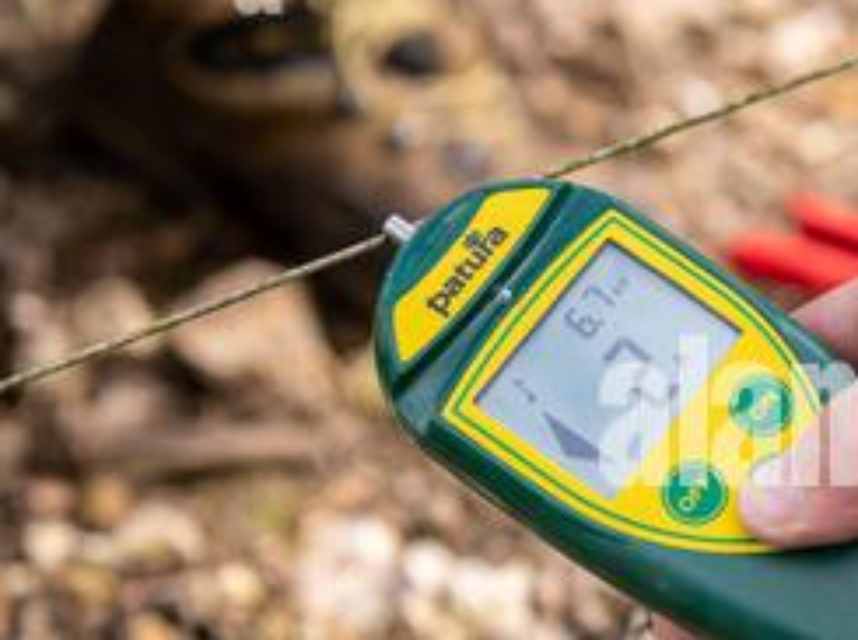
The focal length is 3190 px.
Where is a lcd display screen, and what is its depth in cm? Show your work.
Pixel: (607, 368)
Opposite edges: (534, 445), (681, 292)
Size in pixels = √((681 − 534)² + (445 − 292)²) = 212 px
True size ≈ 4.6 cm
Distance from the camera = focal length × true size / size in pixels = 3190 × 4.6 / 212 = 69.2 cm
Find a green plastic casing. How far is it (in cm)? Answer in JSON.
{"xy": [789, 603], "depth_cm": 66.8}
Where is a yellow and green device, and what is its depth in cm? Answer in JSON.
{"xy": [670, 456], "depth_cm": 68.3}
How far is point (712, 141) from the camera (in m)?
1.012
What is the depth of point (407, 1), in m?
0.970
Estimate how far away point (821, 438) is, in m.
0.672
